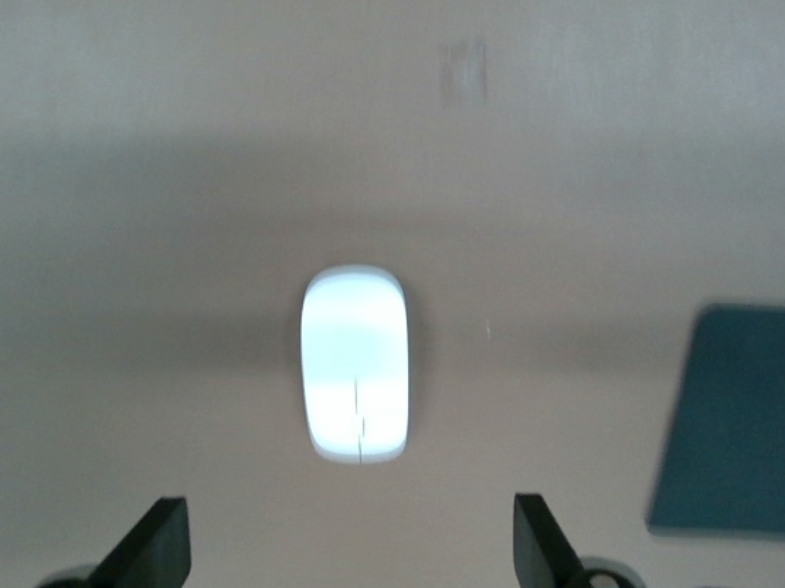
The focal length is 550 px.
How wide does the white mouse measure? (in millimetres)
~60mm
